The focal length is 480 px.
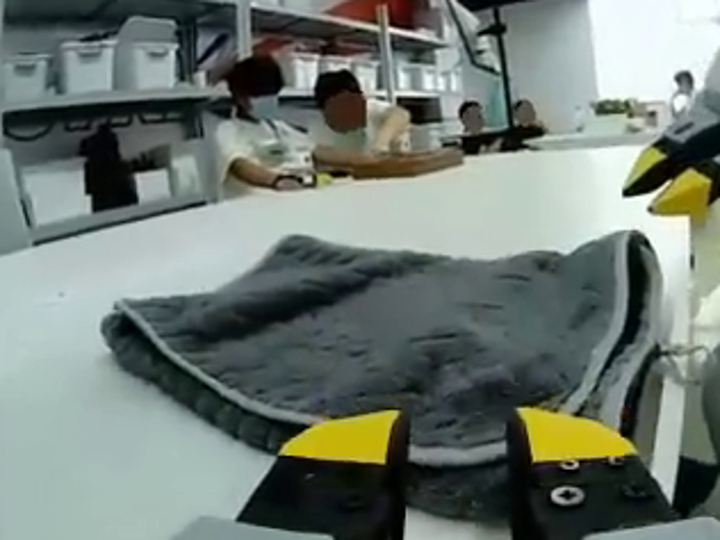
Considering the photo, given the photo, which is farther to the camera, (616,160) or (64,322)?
(616,160)

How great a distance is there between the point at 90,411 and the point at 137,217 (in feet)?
8.362

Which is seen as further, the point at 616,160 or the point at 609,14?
the point at 609,14

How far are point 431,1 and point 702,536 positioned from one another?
5.443 metres

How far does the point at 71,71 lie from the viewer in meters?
1.797

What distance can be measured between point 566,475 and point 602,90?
593.1 cm

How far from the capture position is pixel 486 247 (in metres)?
0.501

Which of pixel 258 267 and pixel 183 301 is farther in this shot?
pixel 258 267

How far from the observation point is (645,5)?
4313 millimetres

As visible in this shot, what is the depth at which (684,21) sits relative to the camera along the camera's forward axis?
411.3 centimetres

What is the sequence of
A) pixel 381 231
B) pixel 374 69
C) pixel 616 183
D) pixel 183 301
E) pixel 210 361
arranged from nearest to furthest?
pixel 210 361 < pixel 183 301 < pixel 381 231 < pixel 616 183 < pixel 374 69

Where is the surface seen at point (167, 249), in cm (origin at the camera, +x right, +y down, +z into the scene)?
(-30.1, -2.3, 71.0)

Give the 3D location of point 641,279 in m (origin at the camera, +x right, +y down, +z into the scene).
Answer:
(0.159, 0.009, 0.242)

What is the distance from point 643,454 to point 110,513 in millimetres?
215

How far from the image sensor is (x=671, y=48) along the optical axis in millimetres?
4308

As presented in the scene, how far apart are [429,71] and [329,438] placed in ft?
15.437

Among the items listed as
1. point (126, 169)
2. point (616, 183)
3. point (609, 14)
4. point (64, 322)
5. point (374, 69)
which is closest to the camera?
point (64, 322)

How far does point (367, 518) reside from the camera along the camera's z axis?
0.075 metres

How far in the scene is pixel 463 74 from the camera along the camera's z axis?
5.038 m

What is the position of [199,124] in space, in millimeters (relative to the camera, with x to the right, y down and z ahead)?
(-1113, -932, 3029)

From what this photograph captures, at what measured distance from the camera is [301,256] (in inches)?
17.06

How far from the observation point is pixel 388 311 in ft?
0.943

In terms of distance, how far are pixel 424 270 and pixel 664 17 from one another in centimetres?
594.6
